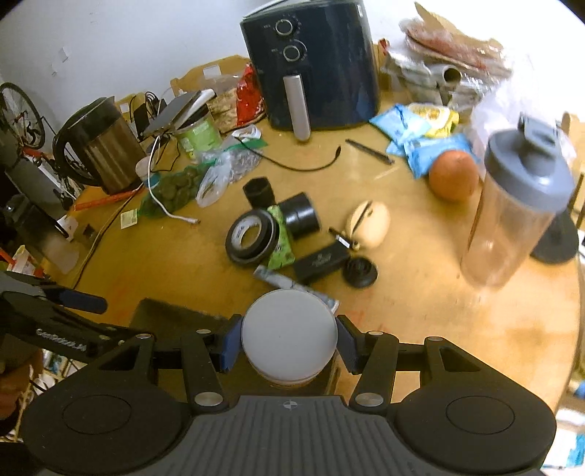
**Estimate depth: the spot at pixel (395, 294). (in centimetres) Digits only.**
28.6

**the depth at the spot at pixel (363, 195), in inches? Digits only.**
14.9

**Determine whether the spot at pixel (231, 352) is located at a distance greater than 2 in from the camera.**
yep

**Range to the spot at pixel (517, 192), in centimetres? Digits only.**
14.6

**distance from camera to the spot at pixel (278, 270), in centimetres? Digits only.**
34.8

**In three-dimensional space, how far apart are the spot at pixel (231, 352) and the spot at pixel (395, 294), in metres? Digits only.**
0.230

